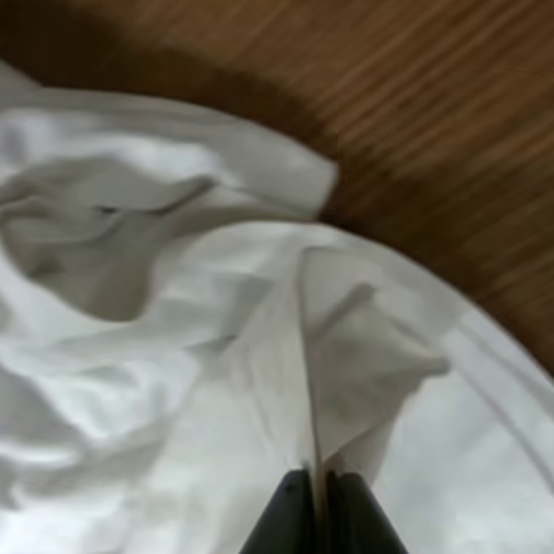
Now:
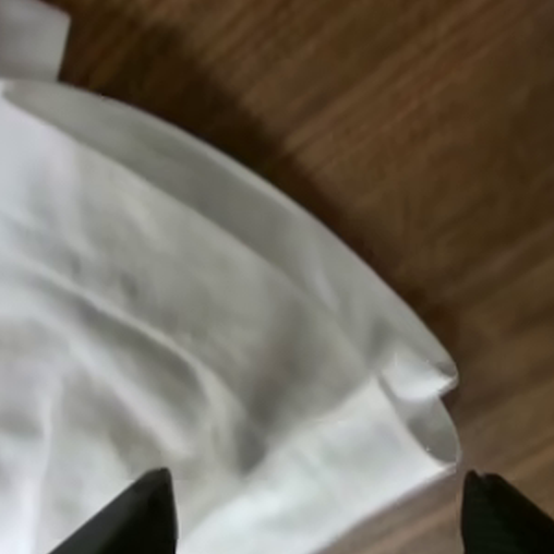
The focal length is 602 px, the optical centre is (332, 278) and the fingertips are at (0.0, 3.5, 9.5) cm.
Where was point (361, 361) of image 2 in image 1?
[547, 480]
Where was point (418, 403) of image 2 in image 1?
out of view
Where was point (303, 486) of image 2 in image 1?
out of view
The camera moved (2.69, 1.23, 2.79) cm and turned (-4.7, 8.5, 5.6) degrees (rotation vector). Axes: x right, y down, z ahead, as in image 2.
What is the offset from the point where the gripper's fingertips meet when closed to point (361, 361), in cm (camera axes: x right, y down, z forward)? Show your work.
Same point in image 1: (547, 480)
Lens distortion: small
Corrected for the turn = (547, 480) rotated by (4.7, -8.5, -5.6) degrees = (462, 403)
Disparity in x = 462 - 361 = 101 px
Pixels from centre = 462 - 332 = 130 px
Depth = (focal length · move right - pixels from centre · move ahead) / disparity = (602 · 2.69 - 130 · 2.79) / 101 = (1619.38 - 362.7) / 101 = 1256.68 / 101 = 12.4 cm
Right of the camera = (x - centre x) · depth / focal length = (361 - 332) · 12.4 / 602 = 0.6 cm
Down from the camera = (y - centre y) · depth / focal length = (361 - 278) · 12.4 / 602 = 1.7 cm
From the fingertips = (right, down, depth) - fingertips = (0.6, 1.7, 12.4) - (0.0, 3.5, 9.5) = (0.6, -1.8, 2.9) cm
Is that point where the fingertips would close? no
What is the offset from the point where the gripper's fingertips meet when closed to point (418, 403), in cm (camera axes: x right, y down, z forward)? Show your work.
Same point in image 1: out of view, so can't triangulate
Depth by eye ≈ 12.9 cm
Right of the camera = (x - centre x) · depth / focal length = (418 - 332) · 12.9 / 602 = 1.8 cm
Down from the camera = (y - centre y) · depth / focal length = (403 - 278) · 12.9 / 602 = 2.7 cm
From the fingertips = (right, down, depth) - fingertips = (1.8, 2.7, 12.9) - (0.0, 3.5, 9.5) = (1.8, -0.8, 3.4) cm
Is that point where the fingertips would close? no
